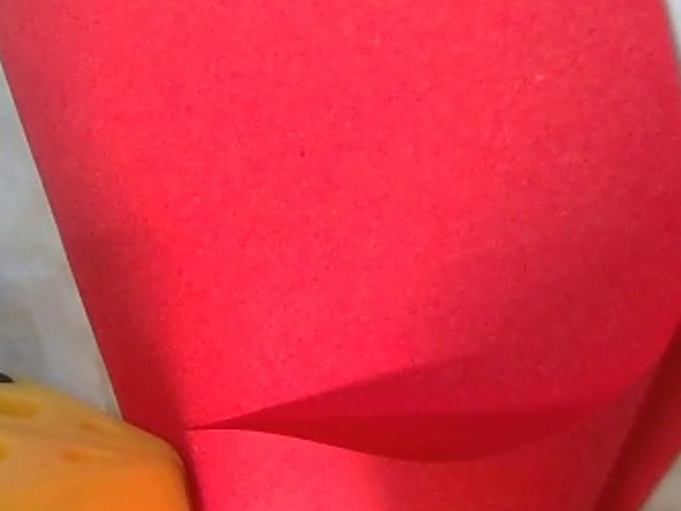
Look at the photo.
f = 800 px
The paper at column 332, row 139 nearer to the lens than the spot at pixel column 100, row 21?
Yes.
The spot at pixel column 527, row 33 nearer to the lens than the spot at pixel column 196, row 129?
Yes.
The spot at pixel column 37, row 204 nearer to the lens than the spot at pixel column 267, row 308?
No.
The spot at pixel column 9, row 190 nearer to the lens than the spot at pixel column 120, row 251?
No.
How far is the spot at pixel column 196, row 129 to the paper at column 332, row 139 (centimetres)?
2.2
